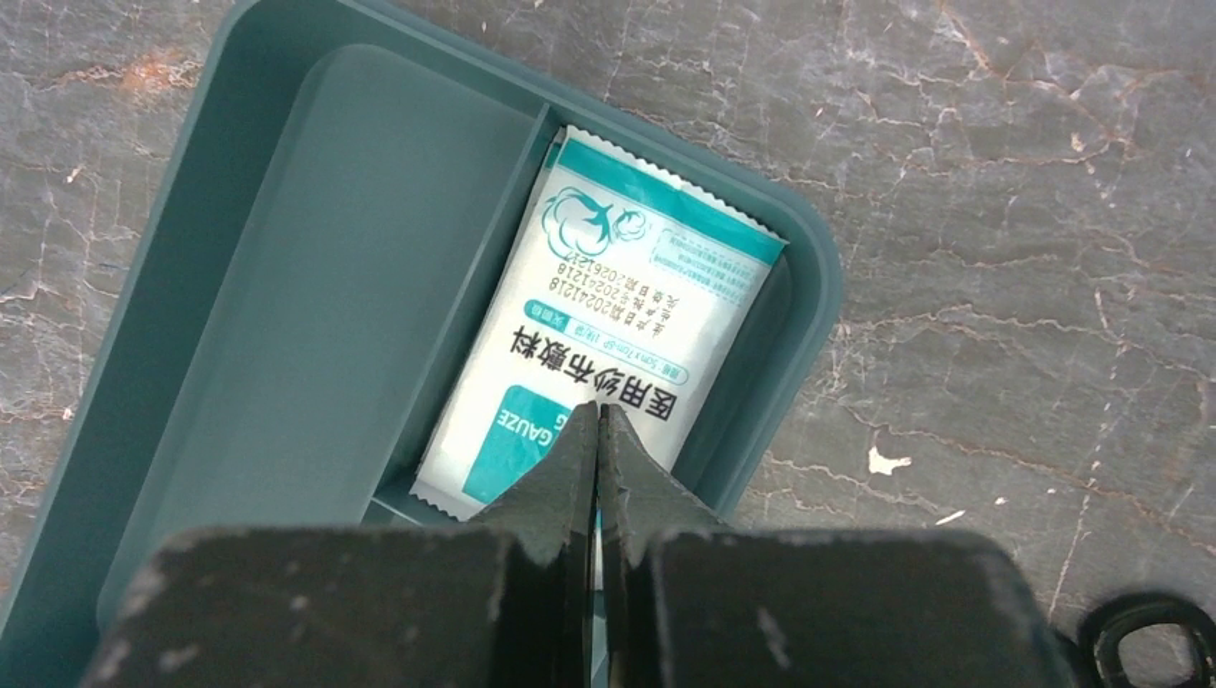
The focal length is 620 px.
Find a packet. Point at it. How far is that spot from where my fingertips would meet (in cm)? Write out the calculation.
Where the fingertips would meet: at (598, 416), depth ≈ 15.0 cm
Packet: at (640, 264), depth ≈ 15.2 cm
Ahead = object depth − fingertip depth = 15.2 − 15.0 = 0.2 cm
Right of the fingertips ≈ 1.0 cm
Down from the fingertips ≈ -3.7 cm
Total distance = √(ahead² + right² + down²) = √(0.2² + 1.0² + (-3.7)²) = 3.8 cm
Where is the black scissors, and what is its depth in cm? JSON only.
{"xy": [1137, 609], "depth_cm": 15.6}
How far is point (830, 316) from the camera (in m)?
0.133
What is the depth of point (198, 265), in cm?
16.7
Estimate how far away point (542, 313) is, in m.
0.154
